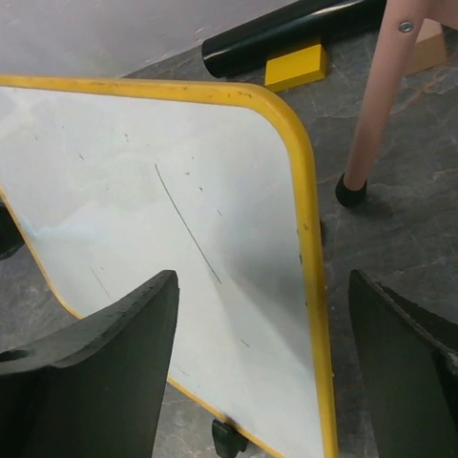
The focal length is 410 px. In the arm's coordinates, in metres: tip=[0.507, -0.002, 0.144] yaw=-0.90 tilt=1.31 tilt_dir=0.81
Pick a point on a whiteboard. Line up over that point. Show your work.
Whiteboard: at (153, 172)
Where the gripper would land: (266, 278)
Offset right in the image ≈ -0.039 m
Offset up in the image ≈ 0.044 m
Image right, in the arm's axes = (cos(yaw), sin(yaw)) = (cos(-0.90), sin(-0.90)) = (0.622, -0.783)
Image up, in the arm's axes = (-sin(yaw), cos(yaw)) = (0.783, 0.622)
Move = offset right · image right + offset up · image up = -0.039 · (0.622, -0.783) + 0.044 · (0.783, 0.622) = (0.010, 0.058) m
New position = tip + move = (0.507, -0.002) + (0.010, 0.058) = (0.517, 0.056) m
Distance to move = √(0.010² + 0.058²) = 0.059 m
Lined up before the move (within 0.02 m)? 0.059 ≥ 0.02, so no
